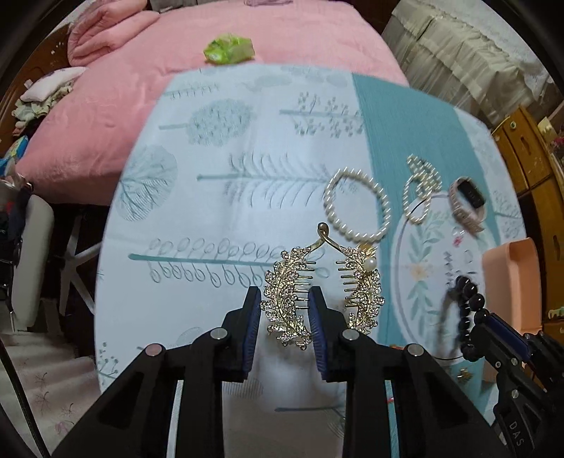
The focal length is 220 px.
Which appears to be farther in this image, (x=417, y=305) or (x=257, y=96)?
(x=257, y=96)

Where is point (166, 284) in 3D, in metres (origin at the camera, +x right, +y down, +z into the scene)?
(-0.104, 0.041, 0.175)

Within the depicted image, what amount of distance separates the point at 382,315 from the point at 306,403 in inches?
4.10

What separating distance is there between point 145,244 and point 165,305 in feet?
0.209

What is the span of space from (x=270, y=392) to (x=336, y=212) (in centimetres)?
17.3

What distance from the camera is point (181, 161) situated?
0.212 m

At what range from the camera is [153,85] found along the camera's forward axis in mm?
447

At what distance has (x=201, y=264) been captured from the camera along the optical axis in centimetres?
18.2

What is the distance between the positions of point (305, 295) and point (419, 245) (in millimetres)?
140

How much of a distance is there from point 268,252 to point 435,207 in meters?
0.198

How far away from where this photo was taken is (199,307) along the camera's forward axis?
0.171m

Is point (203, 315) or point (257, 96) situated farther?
point (257, 96)

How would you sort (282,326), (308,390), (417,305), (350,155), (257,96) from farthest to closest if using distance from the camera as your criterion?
(257,96) > (350,155) > (417,305) > (308,390) > (282,326)

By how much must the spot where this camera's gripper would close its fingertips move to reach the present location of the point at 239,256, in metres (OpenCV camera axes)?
(-0.035, -0.020, 0.054)

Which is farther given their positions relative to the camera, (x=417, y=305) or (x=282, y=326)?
(x=417, y=305)

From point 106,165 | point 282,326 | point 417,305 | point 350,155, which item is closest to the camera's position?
point 282,326

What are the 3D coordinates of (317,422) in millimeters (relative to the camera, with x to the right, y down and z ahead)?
(34, 167, 143)

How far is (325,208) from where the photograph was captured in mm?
198

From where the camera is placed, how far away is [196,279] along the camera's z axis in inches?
7.00

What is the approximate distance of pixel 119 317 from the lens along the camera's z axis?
16.3cm

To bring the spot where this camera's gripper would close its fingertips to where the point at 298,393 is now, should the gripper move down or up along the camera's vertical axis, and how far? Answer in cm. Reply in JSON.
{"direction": "down", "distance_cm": 9.8}

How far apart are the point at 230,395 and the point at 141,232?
0.177 m

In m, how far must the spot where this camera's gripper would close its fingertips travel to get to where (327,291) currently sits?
0.062

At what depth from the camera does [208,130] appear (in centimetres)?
22.4

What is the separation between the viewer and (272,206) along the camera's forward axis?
19.8 centimetres

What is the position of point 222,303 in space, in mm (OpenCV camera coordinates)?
(-49, 54, 173)

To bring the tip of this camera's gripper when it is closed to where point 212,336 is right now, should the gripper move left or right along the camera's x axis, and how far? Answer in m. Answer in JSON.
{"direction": "left", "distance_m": 0.026}
